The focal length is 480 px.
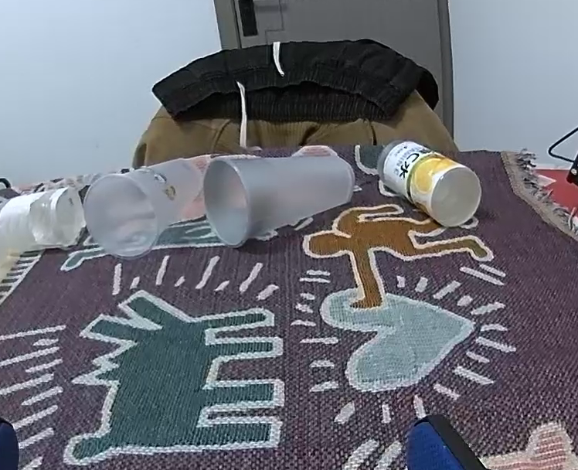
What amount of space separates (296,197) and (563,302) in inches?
10.47

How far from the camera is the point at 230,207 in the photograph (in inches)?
17.93

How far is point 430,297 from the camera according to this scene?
0.359 metres

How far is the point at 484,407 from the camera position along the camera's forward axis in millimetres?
249

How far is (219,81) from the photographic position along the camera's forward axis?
0.815m

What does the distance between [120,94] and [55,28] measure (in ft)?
1.317

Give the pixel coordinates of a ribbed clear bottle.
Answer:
(42, 216)

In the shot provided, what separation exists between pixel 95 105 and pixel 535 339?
1.849m

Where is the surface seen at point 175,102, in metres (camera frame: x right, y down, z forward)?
(-0.193, -0.238, 0.805)

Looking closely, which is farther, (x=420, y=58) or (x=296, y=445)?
(x=420, y=58)

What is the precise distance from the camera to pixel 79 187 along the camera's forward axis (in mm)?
604

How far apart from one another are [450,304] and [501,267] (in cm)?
7.9

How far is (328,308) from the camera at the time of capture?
1.171ft

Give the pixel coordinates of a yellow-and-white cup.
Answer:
[432,182]

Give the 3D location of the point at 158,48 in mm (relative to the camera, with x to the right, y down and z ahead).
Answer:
(-479, -734, 1698)

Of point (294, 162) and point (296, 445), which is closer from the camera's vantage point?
point (296, 445)

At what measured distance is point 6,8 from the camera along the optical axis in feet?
5.081

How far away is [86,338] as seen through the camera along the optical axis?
0.337 m

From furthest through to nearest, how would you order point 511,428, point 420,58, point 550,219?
point 420,58 > point 550,219 > point 511,428
